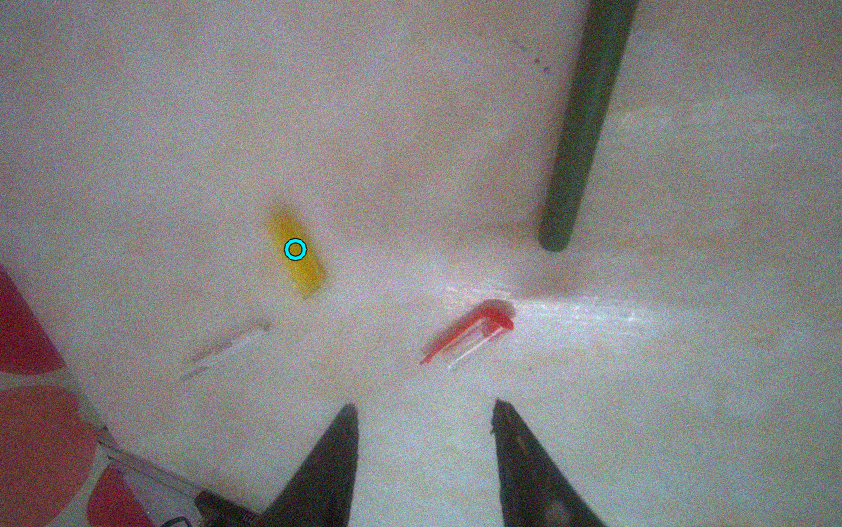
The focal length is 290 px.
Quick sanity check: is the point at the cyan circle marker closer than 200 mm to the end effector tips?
Yes.
